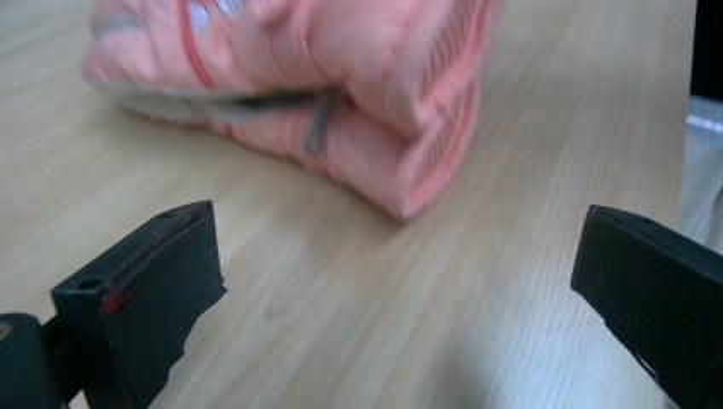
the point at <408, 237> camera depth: 158 mm
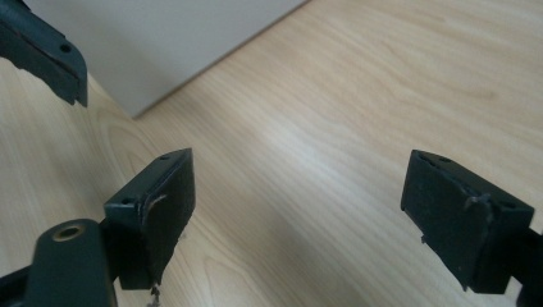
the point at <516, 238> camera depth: 63 mm
